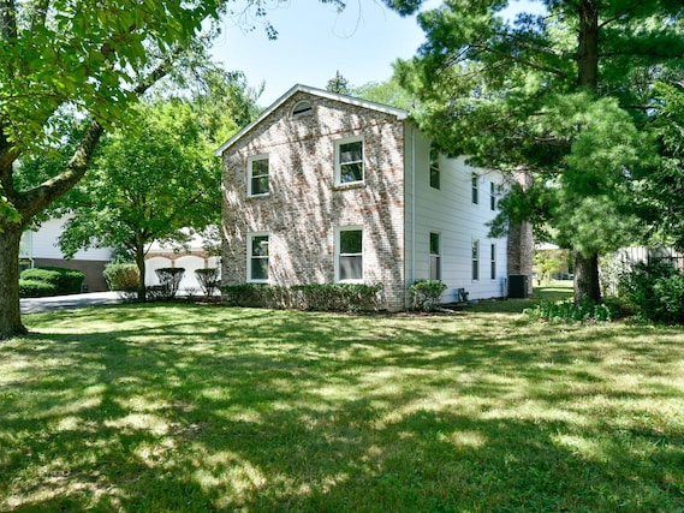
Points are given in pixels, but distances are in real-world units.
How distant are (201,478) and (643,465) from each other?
297 cm

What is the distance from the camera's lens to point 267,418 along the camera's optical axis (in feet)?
12.9

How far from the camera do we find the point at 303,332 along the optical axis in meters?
9.20

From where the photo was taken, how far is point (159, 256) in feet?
100

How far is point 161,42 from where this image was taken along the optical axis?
338 centimetres

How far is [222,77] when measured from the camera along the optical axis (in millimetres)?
12542

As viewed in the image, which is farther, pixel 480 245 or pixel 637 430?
pixel 480 245

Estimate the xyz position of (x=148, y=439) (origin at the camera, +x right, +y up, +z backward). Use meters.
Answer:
(-1.59, -1.50, -3.49)

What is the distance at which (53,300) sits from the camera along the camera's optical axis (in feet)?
63.9

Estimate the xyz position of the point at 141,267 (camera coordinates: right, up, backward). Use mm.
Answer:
(-8188, -444, -17332)

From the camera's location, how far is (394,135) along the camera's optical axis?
12905mm

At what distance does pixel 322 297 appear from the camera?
44.8 ft

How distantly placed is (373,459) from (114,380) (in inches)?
147

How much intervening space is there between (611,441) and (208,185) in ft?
54.0

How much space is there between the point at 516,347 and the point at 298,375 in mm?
3813

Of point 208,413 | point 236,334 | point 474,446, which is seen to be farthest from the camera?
point 236,334

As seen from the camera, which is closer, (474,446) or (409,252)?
(474,446)

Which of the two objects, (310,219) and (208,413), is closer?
(208,413)

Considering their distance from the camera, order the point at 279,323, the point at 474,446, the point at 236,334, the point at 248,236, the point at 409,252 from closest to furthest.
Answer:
the point at 474,446 < the point at 236,334 < the point at 279,323 < the point at 409,252 < the point at 248,236

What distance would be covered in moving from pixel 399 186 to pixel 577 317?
5.86 m

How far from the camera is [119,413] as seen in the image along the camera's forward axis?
4070 millimetres

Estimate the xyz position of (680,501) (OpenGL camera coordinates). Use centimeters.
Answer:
(195, -142, -249)

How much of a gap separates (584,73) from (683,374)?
7442mm
